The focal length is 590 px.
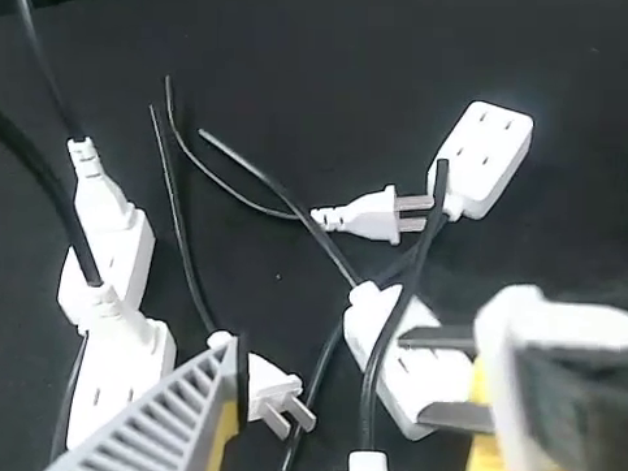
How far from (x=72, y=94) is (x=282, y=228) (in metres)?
0.177

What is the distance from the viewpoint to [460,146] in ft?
0.916

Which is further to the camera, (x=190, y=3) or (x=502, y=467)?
(x=190, y=3)

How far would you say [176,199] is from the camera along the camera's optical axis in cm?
29.9

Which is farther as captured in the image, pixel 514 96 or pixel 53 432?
pixel 514 96

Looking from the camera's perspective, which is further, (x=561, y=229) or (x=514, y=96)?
(x=514, y=96)

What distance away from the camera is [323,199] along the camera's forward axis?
0.949 feet

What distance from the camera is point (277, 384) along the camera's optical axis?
0.214 meters

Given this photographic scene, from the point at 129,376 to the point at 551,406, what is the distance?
17.8 cm

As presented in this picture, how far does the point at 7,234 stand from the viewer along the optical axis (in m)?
0.296

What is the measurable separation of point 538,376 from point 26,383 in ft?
0.747

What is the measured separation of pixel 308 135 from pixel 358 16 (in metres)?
0.119

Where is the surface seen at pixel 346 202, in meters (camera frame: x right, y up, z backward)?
(0.016, 0.016, -0.287)

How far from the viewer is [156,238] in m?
0.286

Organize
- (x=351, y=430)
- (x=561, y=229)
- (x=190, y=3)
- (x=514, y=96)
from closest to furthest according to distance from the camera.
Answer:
(x=351, y=430)
(x=561, y=229)
(x=514, y=96)
(x=190, y=3)

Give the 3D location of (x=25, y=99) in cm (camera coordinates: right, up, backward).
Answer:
(-18.4, 8.7, -37.1)

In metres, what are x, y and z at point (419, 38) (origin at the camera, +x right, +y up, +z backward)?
(0.065, 0.122, -0.373)

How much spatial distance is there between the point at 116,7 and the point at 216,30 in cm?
8.7

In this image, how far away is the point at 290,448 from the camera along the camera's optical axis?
0.717 feet

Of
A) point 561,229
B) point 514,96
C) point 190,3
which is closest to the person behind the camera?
point 561,229

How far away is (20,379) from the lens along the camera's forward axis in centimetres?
24.5

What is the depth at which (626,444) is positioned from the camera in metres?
0.067

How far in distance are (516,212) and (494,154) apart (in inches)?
1.15
